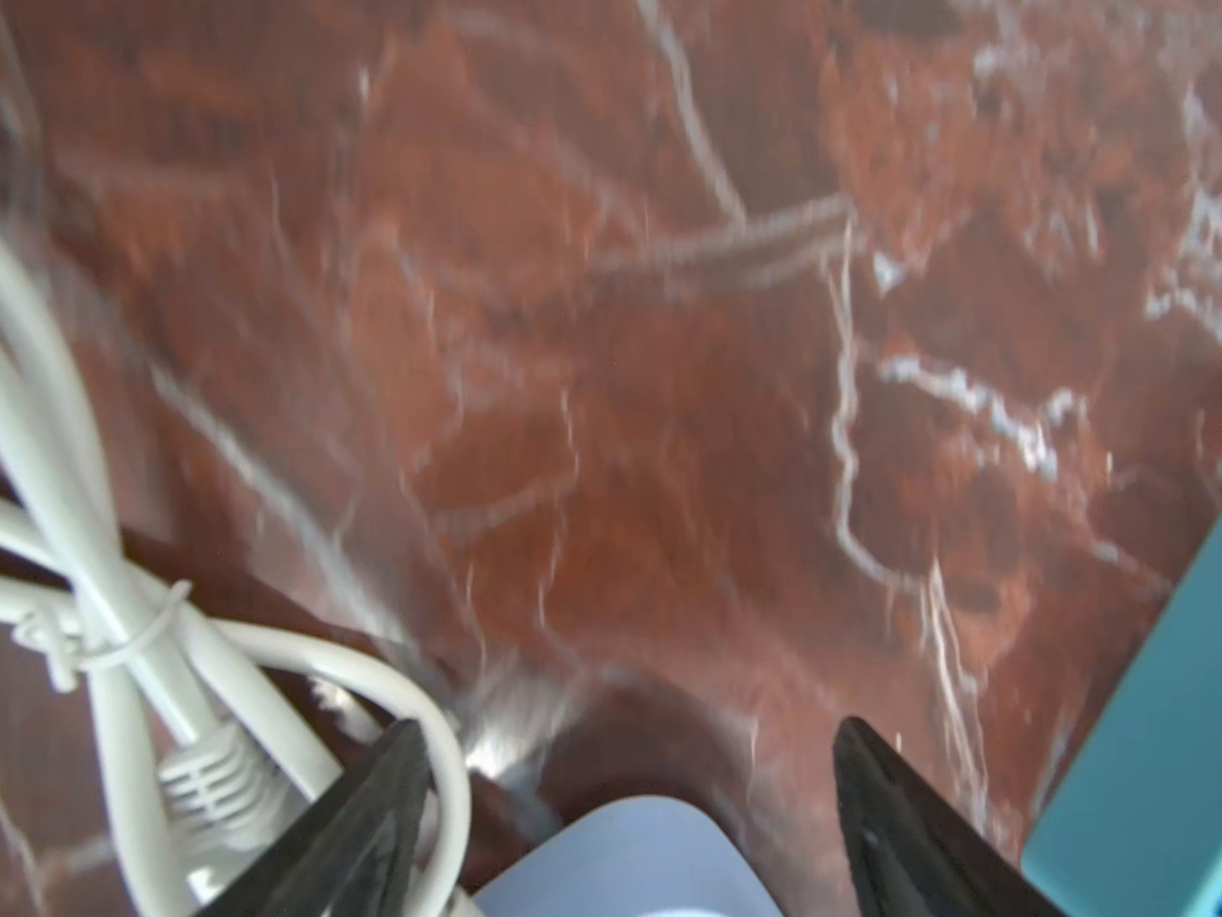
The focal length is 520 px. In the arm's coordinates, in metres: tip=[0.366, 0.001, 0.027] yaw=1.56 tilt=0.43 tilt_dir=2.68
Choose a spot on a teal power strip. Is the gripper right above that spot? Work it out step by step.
Teal power strip: pixel (1205, 813)
Where the gripper would land: (608, 697)
Gap right in the picture ≈ 0.129 m
Gap up in the picture ≈ -0.026 m
Picture right, in the arm's axes = (cos(yaw), sin(yaw)) = (cos(1.56), sin(1.56)) = (0.011, 1.000)
Picture up, in the arm's axes = (-sin(yaw), cos(yaw)) = (-1.000, 0.011)
Move = gap right × picture right + gap up × picture up = 0.129 × (0.011, 1.000) + (-0.026) × (-1.000, 0.011) = (0.027, 0.129) m
Goal = tip + move = (0.366, 0.001) + (0.027, 0.129) = (0.393, 0.130) m
Length of the move = √(0.027² + 0.129²) = 0.132 m
Lined up (within 0.02 m)? 0.132 ≥ 0.02, so no
